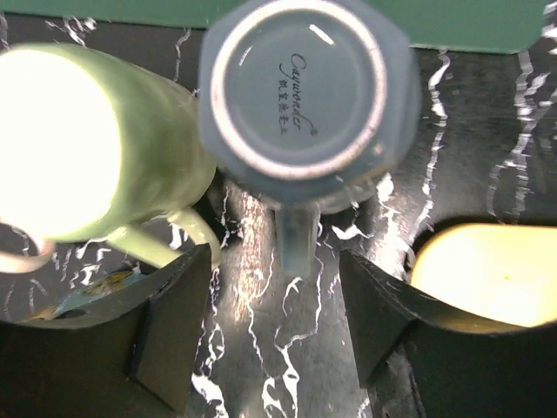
Q1. Along the viewing direction, how far away is point (x=412, y=319)? (Unit: inches) Just the number.
A1. 2.9

Q2. Point (x=363, y=230) — depth? (Unit: inches) Just the number.
A2. 8.0

Q3. Distance of point (x=45, y=17) from camera < 4in?
A3. no

Q4. Which has the larger distance to the camera, point (x=105, y=398) or point (x=304, y=53)?
A4. point (x=304, y=53)

Q5. hey which is further back, point (x=229, y=77) or point (x=23, y=25)
A5. point (x=23, y=25)

